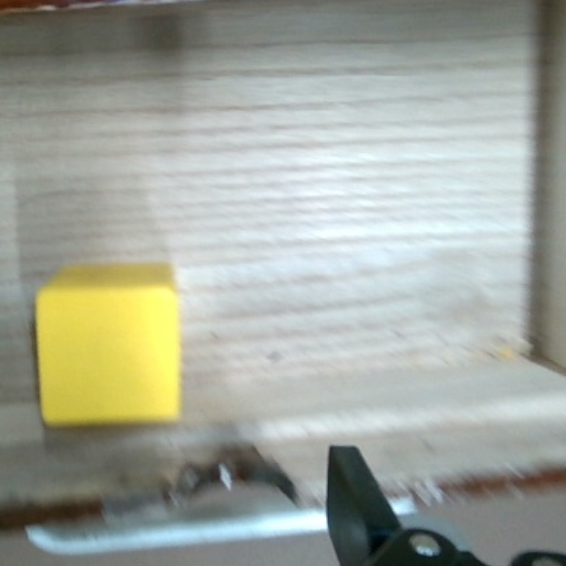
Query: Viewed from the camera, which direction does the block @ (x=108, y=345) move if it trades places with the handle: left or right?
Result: Right
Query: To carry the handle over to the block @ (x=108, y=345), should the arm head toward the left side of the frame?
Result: Yes
